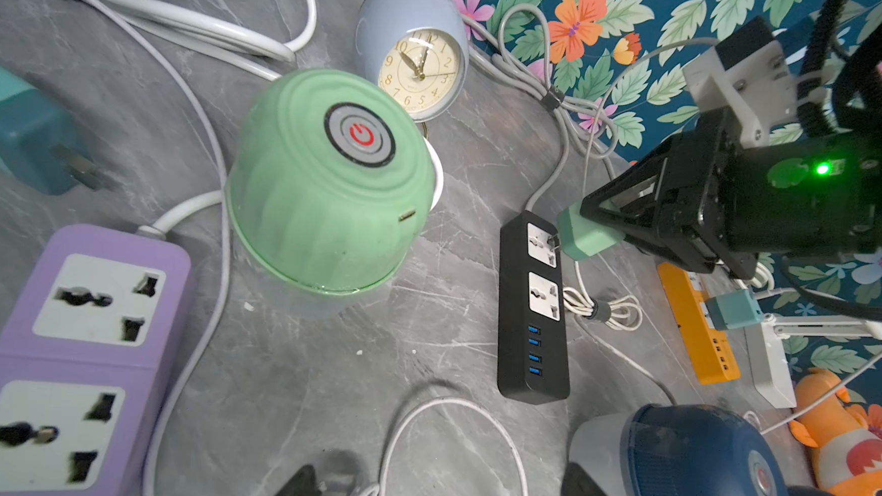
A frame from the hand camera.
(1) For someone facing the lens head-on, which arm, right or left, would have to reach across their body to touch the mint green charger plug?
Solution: Right.
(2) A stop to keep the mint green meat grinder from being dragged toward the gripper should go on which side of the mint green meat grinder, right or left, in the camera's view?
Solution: Right.
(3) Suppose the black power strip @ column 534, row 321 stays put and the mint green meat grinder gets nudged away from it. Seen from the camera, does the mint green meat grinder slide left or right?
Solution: Left.
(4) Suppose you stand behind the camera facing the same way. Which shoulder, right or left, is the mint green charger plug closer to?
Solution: Right.
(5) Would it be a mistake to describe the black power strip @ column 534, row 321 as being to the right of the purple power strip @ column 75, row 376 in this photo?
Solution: No.
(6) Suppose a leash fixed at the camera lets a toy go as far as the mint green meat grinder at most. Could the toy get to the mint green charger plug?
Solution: No.
